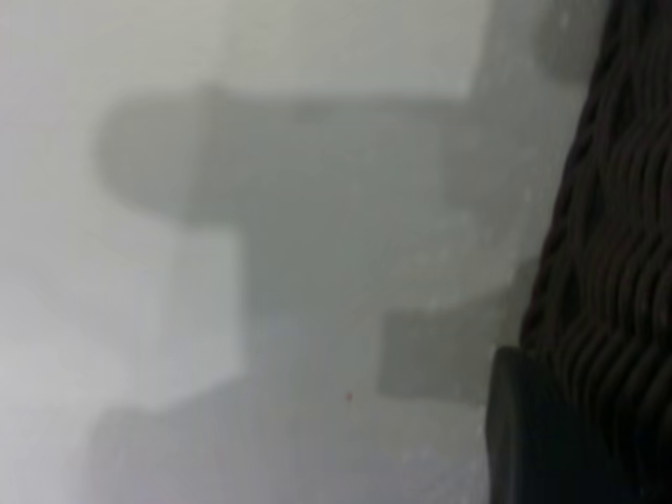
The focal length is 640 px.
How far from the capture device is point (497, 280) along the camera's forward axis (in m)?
0.168

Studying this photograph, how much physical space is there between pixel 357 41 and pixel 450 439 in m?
0.108

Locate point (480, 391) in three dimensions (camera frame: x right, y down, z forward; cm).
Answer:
(3.6, 3.5, 17.0)

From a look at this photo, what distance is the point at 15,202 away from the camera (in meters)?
0.154

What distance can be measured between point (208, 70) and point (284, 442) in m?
0.096

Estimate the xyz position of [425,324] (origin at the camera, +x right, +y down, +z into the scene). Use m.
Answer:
(0.022, 0.017, 0.169)

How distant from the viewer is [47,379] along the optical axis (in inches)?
6.35

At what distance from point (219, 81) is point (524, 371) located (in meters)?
0.099

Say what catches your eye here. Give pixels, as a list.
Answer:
- dark woven wall (618, 242)

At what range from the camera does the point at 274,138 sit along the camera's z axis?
0.527 feet

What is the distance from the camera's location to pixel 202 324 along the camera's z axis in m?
0.165

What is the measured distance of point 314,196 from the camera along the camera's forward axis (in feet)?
0.535

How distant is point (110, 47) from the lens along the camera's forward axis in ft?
0.508

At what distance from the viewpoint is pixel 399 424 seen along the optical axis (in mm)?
171

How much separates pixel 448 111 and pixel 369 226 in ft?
0.119
